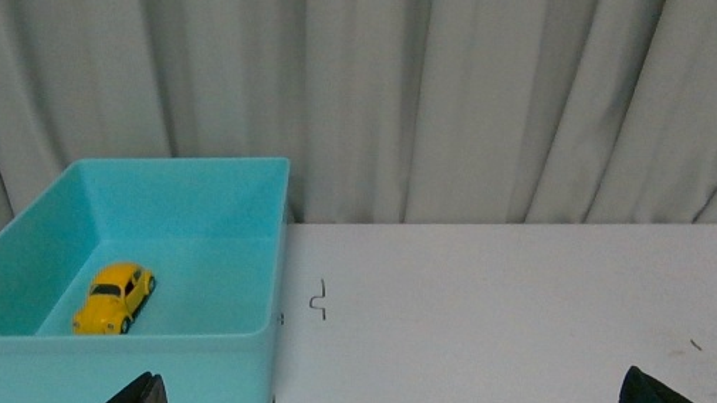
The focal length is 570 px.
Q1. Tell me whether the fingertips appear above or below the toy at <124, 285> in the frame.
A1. below

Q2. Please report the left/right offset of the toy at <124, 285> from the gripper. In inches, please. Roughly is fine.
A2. 8 to the left

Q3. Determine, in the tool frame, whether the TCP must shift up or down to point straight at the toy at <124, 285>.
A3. down

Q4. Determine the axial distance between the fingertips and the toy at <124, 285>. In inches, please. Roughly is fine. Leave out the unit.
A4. 13

